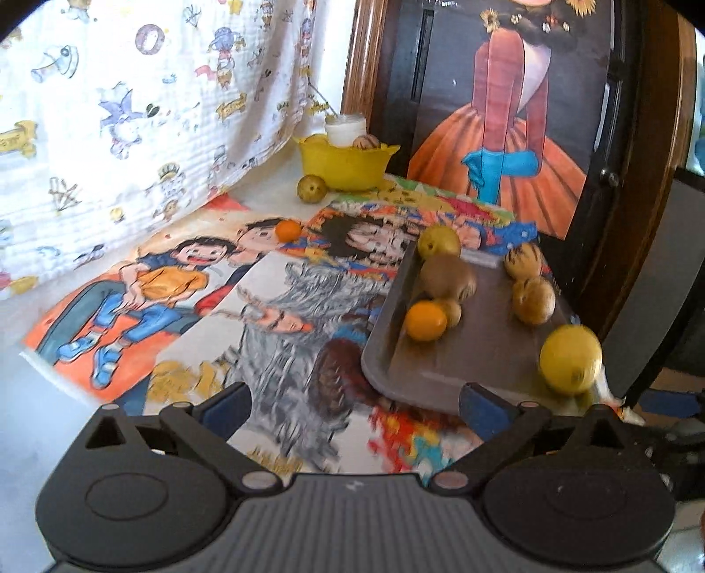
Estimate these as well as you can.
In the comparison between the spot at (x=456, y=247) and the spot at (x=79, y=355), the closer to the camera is the spot at (x=79, y=355).
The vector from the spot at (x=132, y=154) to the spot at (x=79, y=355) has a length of 18.3 cm.
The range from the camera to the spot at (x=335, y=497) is 5.5 cm.
